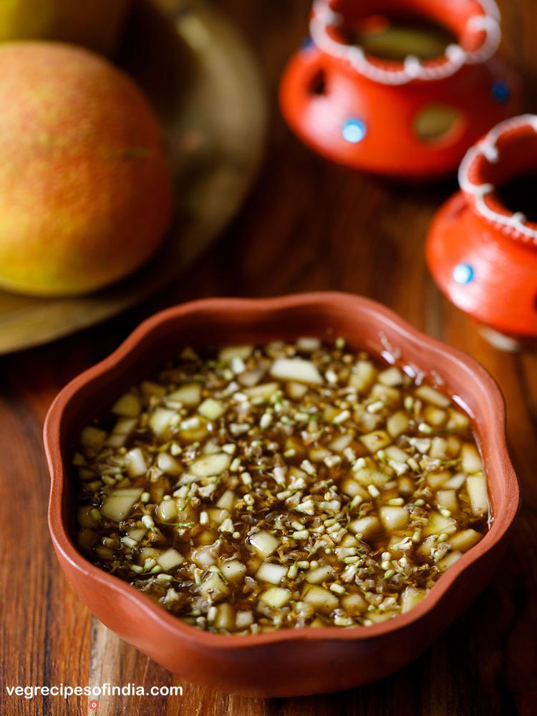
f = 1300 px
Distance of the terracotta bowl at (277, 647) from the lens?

Approximately 33.3cm

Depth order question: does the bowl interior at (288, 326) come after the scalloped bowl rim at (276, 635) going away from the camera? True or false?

True

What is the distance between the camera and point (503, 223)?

Approximately 41.3cm

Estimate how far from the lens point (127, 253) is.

Approximately 43.9cm

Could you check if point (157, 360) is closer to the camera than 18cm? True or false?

False

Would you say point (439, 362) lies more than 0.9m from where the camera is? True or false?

False

